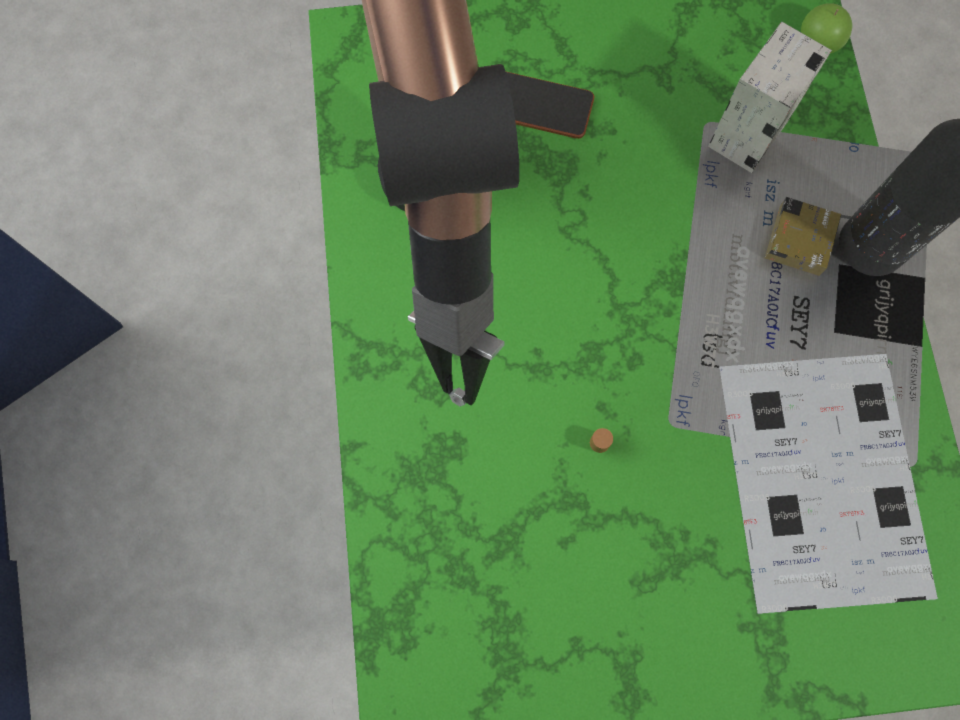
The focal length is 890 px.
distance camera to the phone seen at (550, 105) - 120 cm
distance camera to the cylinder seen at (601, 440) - 105 cm
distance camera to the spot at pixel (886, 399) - 110 cm
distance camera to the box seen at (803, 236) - 113 cm
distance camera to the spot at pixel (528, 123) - 119 cm
